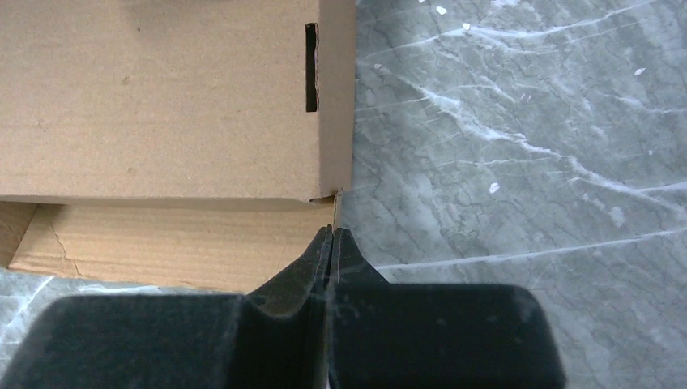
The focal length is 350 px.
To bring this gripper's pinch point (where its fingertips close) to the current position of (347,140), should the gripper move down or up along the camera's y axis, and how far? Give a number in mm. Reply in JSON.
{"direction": "up", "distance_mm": 42}

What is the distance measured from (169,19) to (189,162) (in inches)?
2.11

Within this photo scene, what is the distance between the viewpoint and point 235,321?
1.28 inches

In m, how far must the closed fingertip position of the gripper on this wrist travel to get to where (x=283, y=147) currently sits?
0.046

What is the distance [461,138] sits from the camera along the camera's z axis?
0.538ft

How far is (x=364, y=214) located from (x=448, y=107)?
0.065 meters

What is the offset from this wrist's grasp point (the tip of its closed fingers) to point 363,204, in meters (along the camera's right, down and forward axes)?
(0.012, -0.013, 0.028)

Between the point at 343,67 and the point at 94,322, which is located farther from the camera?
the point at 343,67

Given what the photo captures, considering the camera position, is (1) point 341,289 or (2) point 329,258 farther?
(2) point 329,258

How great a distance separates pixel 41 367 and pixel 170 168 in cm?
11.3

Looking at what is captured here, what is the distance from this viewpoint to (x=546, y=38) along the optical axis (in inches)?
5.98

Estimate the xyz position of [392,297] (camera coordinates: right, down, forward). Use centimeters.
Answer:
(0.4, 1.0, 3.3)

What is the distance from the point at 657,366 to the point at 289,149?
194mm

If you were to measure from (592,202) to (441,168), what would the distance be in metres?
0.068

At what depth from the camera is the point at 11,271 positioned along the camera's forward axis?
22.7 cm

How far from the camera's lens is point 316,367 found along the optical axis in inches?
2.39

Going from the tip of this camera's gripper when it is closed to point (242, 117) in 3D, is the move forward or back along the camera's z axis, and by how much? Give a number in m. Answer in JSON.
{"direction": "back", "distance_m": 0.022}

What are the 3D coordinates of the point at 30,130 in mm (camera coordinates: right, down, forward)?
(-130, -25, 141)

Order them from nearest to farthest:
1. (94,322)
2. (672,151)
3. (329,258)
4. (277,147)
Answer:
(94,322), (329,258), (277,147), (672,151)

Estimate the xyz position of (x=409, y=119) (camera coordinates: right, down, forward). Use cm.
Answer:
(2.8, -3.5, 16.7)

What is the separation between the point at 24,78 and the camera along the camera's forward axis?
0.141 m

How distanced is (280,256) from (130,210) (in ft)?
0.304

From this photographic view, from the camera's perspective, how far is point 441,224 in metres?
0.171

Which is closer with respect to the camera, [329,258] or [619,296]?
[329,258]

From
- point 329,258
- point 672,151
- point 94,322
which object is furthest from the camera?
point 672,151

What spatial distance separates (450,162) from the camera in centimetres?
16.6

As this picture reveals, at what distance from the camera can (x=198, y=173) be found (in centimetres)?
13.1
